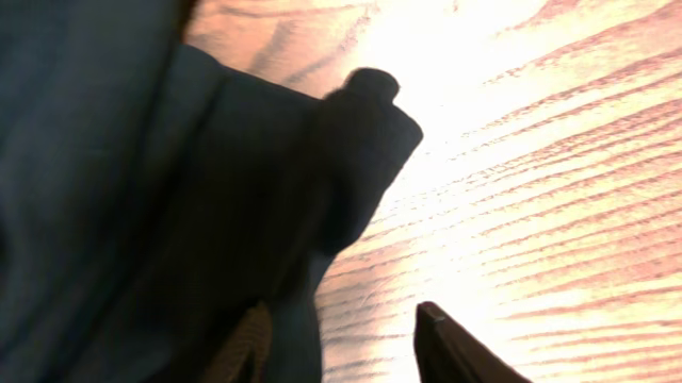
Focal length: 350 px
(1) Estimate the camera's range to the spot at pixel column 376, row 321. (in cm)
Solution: 13.7cm
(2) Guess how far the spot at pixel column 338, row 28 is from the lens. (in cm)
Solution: 12.4cm
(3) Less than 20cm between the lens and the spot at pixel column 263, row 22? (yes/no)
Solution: Yes
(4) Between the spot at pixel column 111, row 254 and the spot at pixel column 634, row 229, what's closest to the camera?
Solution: The spot at pixel column 111, row 254
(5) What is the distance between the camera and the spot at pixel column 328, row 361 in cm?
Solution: 13.9cm
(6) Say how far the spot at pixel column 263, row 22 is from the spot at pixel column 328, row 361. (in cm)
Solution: 13.2cm
